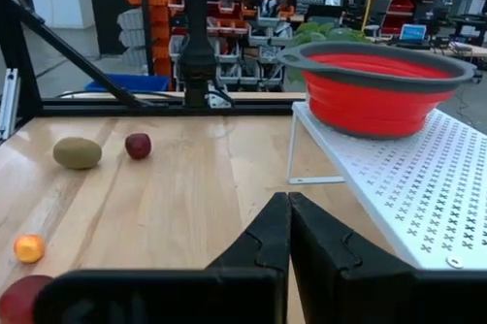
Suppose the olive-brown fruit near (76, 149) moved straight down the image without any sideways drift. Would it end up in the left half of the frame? Yes.
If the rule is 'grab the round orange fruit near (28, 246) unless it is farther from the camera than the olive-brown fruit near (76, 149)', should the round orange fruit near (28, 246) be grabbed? Yes.
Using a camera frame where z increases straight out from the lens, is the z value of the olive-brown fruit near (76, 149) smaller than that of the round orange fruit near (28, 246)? No.
